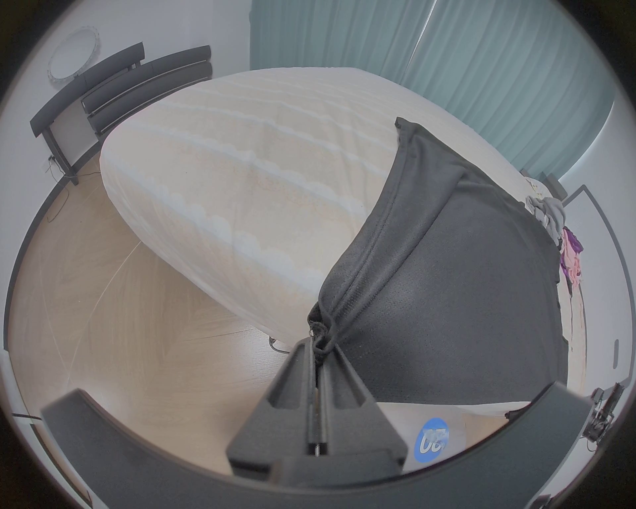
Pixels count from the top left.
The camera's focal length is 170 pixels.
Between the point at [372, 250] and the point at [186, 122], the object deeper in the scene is the point at [186, 122].
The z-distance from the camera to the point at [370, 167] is 176 mm.
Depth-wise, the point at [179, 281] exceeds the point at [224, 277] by 318 mm.
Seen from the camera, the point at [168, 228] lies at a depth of 134 mm.
